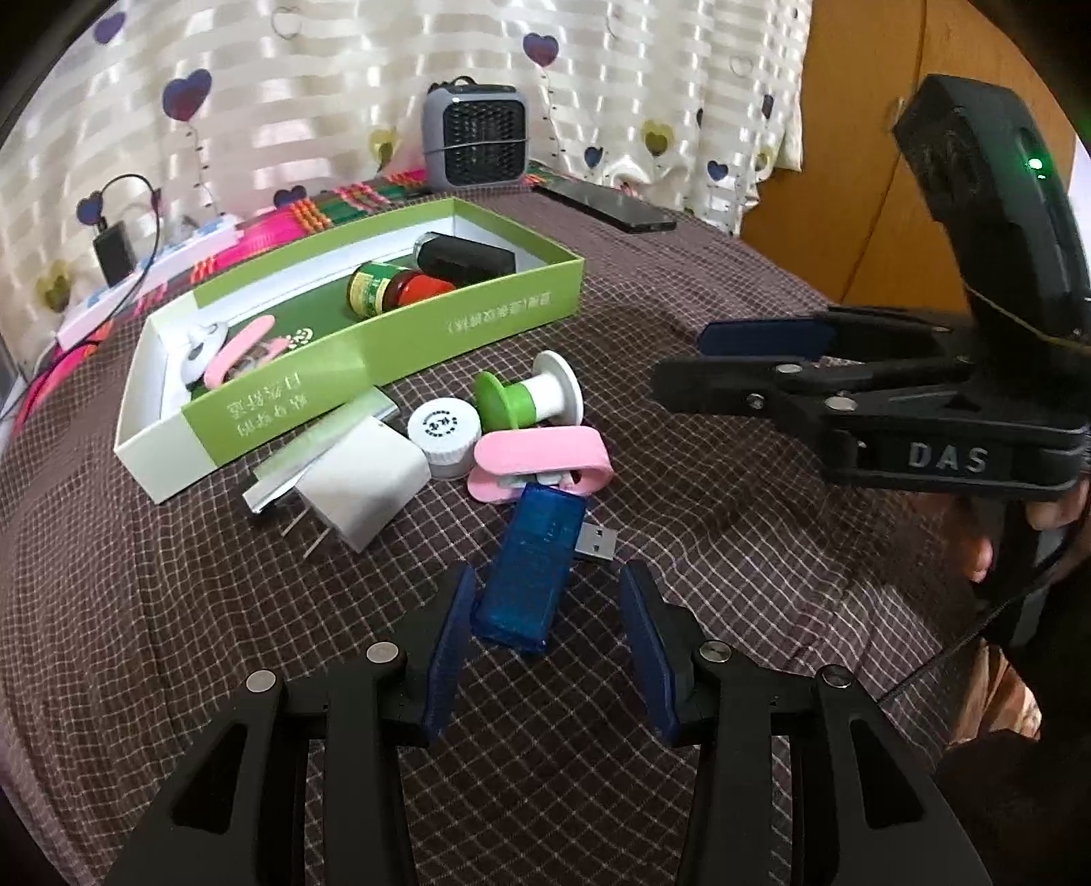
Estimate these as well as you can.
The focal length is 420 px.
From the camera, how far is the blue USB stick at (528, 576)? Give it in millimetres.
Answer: 118 mm
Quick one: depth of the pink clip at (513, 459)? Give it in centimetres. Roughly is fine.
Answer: 13 cm
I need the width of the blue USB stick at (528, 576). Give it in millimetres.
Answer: 22 mm
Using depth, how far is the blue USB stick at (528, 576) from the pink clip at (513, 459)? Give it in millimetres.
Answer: 38 mm
